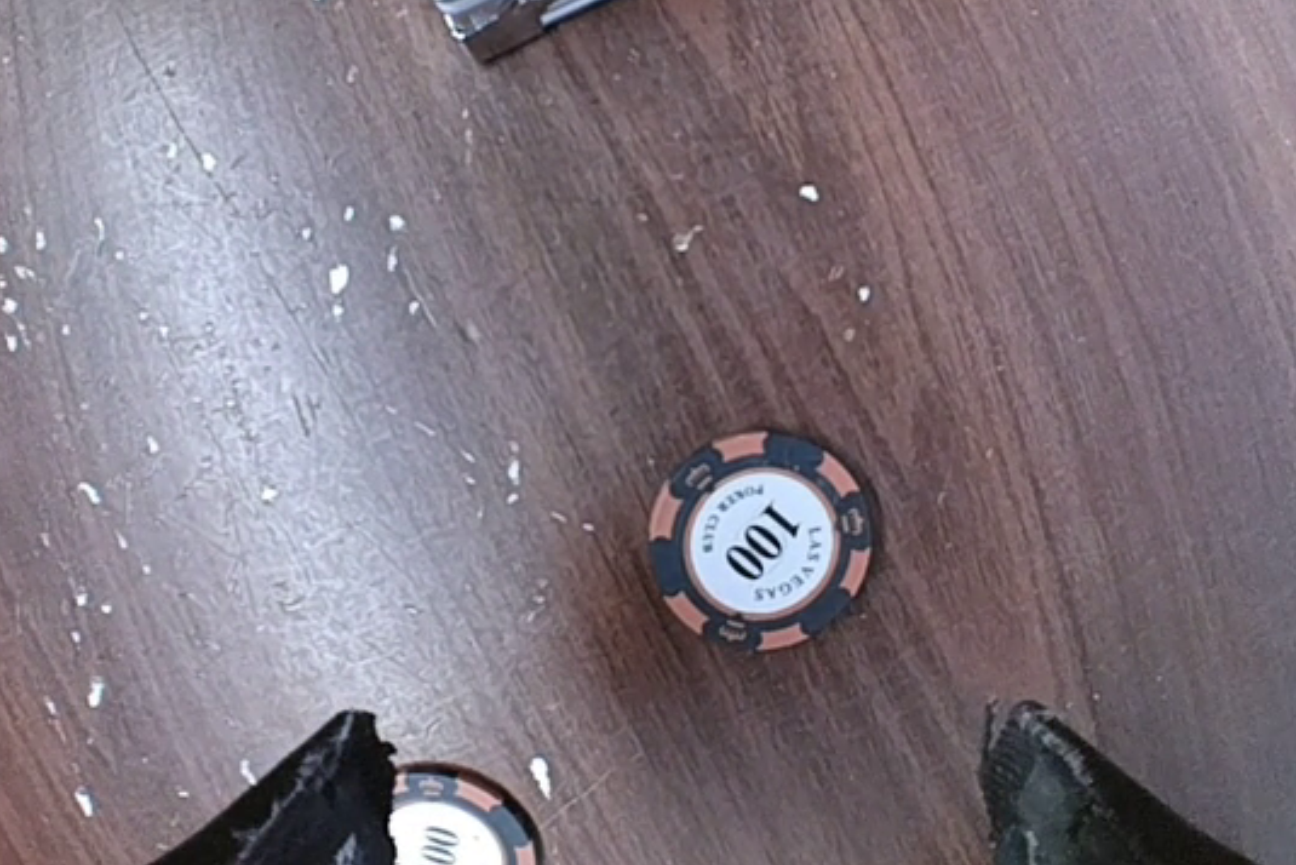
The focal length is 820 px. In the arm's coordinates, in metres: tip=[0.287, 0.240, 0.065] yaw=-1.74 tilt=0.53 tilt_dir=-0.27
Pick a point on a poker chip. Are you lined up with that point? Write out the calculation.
Poker chip: pixel (759, 522)
Going straight down, the gripper lands at: (672, 645)
Offset right in the picture ≈ 0.016 m
Offset up in the picture ≈ 0.024 m
Picture right, in the arm's axes = (cos(yaw), sin(yaw)) = (cos(-1.74), sin(-1.74)) = (-0.168, -0.986)
Picture up, in the arm's axes = (-sin(yaw), cos(yaw)) = (0.986, -0.168)
Move = offset right × picture right + offset up × picture up = 0.016 × (-0.168, -0.986) + 0.024 × (0.986, -0.168) = (0.021, -0.020) m
Goal = tip + move = (0.287, 0.240) + (0.021, -0.020) = (0.308, 0.220) m
Distance to move = √(0.021² + (-0.020)²) = 0.029 m
Lined up (within 0.02 m)? 0.029 ≥ 0.02, so no
